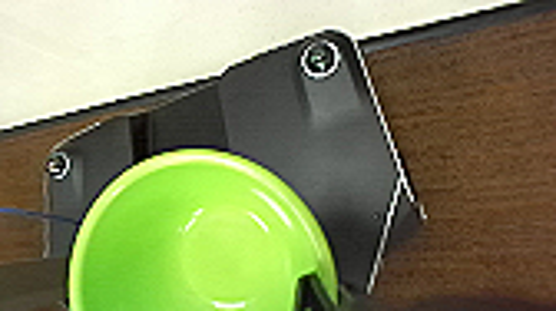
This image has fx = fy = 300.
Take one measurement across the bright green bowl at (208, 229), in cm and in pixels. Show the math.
True size ≈ 13.1 cm
Edges: (81, 229), (319, 229)
Apparent size = 319 − 81 = 238 px
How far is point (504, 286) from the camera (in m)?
0.554
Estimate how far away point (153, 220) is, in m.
0.182
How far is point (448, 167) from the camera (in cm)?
60.6
